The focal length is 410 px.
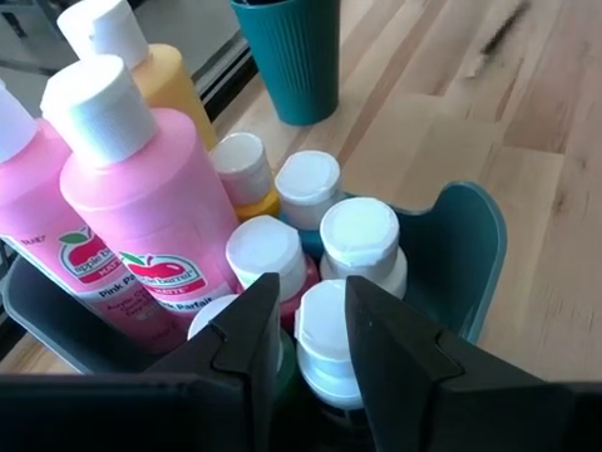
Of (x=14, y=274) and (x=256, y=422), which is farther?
(x=14, y=274)

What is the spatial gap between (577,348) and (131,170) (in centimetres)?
21.6

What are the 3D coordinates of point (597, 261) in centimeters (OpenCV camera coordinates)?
(16.0, 1.9, 22.8)

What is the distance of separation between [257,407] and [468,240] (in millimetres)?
138

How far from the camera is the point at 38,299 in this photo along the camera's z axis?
0.615 feet

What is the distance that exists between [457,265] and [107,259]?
15.5cm

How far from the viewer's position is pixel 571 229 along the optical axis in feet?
0.80

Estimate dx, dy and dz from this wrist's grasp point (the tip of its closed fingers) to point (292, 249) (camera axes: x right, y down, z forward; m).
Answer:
(-0.007, -0.012, 0.033)

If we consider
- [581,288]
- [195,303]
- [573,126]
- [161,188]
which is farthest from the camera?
[573,126]

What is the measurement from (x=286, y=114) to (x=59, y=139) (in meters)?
0.22

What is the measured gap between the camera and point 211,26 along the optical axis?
251.0cm

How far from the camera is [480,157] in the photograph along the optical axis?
290 millimetres

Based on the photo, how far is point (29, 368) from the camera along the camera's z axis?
0.811 ft

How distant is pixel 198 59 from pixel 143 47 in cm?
233.8

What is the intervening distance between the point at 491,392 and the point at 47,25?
155.25 inches

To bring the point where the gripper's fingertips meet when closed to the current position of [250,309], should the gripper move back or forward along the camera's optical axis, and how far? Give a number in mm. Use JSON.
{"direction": "back", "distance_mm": 28}

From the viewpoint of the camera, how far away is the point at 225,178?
17.5 centimetres

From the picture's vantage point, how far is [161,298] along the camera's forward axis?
0.16 metres

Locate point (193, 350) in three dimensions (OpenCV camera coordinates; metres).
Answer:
(-0.017, 0.020, 0.064)

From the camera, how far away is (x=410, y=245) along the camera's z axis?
214 mm

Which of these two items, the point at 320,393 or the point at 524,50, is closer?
the point at 320,393

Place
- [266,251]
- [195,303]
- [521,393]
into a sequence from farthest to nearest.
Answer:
[195,303]
[266,251]
[521,393]

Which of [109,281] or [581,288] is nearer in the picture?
[109,281]

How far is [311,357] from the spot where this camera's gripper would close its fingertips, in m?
0.02

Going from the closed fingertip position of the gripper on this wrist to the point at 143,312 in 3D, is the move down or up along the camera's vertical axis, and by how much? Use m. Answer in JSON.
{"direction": "down", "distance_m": 0.022}

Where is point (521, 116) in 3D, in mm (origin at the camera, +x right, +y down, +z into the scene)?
(161, -81, 308)

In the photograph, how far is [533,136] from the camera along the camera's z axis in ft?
0.96
